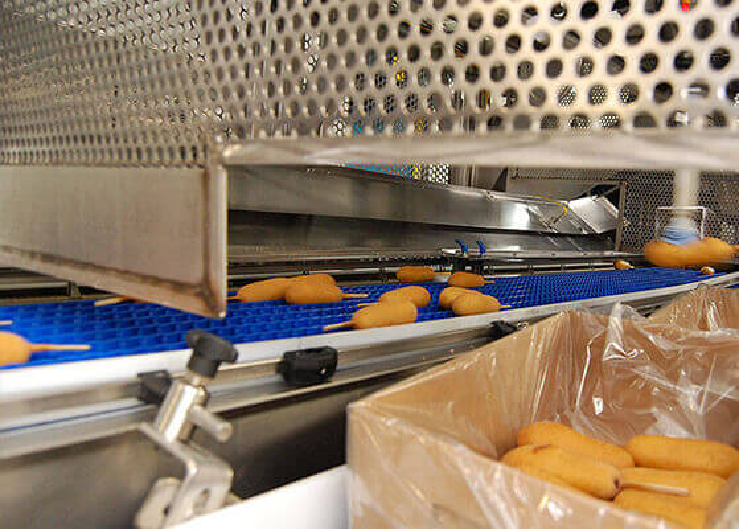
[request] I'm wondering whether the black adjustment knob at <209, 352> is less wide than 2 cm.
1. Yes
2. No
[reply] 2. No
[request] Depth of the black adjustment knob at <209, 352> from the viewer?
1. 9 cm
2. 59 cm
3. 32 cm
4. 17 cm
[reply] 2. 59 cm
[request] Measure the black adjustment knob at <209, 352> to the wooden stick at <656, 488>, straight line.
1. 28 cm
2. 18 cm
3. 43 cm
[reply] 3. 43 cm
